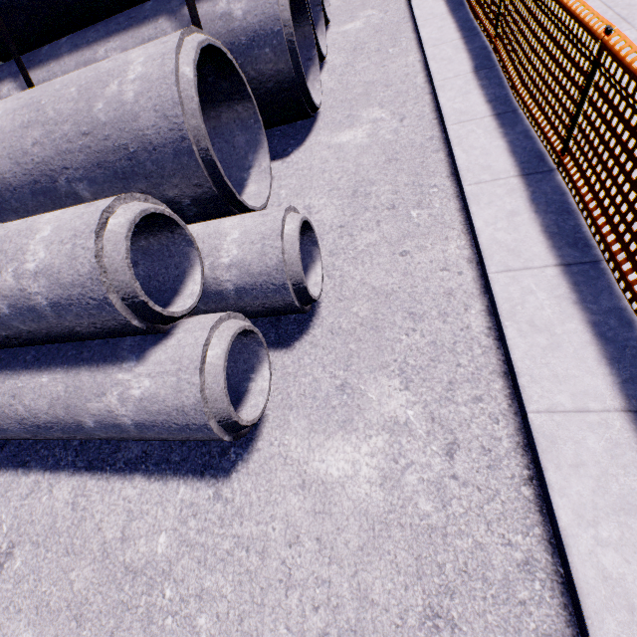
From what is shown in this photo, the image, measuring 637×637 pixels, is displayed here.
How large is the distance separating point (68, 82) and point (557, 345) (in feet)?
17.7

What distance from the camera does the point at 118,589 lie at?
2480mm

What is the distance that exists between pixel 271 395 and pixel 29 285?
77.6 inches

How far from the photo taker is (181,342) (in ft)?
7.73

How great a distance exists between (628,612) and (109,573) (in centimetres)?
344

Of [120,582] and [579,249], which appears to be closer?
[120,582]

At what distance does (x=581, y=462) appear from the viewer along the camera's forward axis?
6.57 ft

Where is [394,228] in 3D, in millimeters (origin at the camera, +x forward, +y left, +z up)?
(3691, -882, 1044)

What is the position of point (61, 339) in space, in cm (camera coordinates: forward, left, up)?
(254, 205, -17)

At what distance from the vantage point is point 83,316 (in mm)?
2188

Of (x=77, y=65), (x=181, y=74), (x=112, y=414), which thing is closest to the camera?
(x=112, y=414)

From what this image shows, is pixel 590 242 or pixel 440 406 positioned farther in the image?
pixel 590 242

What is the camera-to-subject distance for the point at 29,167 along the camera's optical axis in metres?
3.59

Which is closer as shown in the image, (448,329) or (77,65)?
(448,329)

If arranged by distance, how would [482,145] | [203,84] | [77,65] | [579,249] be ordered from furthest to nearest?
[77,65], [203,84], [482,145], [579,249]

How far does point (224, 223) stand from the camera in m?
3.03

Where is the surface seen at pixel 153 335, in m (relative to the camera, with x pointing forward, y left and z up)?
(2.49, 1.29, -0.14)

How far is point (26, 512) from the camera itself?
3.06 meters

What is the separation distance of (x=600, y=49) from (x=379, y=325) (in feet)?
8.99

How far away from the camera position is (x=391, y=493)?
232 centimetres

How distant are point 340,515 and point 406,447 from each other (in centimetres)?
69

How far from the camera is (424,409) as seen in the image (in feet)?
8.40

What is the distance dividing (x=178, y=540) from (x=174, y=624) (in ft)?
1.63
